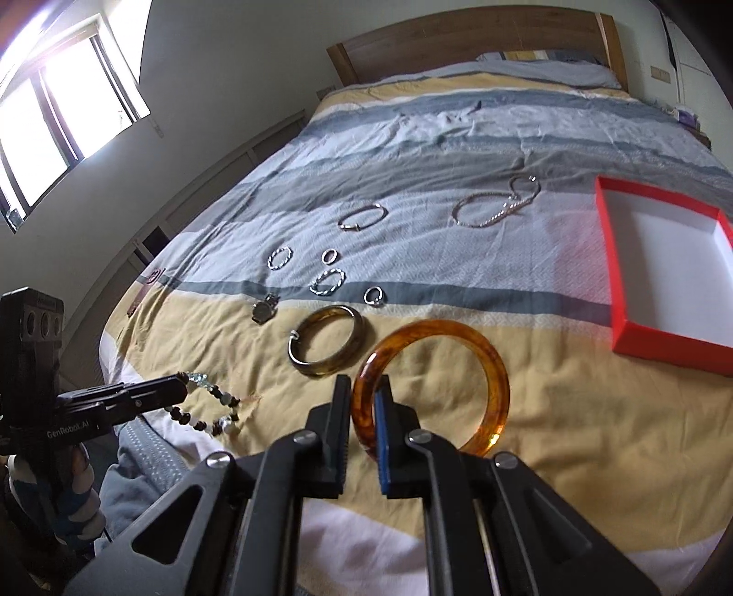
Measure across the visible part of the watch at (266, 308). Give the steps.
Real span ≈ 4.1 cm
Edge pixels: (253, 320), (279, 297)
Apparent span = √((279 - 253)² + (320 - 297)²) = 35 px
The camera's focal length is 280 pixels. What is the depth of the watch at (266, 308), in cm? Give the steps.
Distance = focal length · real span / apparent span = 280 · 4.1 / 35 = 32.8 cm
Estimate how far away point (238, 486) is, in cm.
6.0
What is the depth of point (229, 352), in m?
0.290
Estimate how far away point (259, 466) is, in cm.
6.6
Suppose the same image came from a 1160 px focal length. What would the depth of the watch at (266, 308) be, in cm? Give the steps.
Distance = focal length · real span / apparent span = 1160 · 4.1 / 35 = 135.9 cm
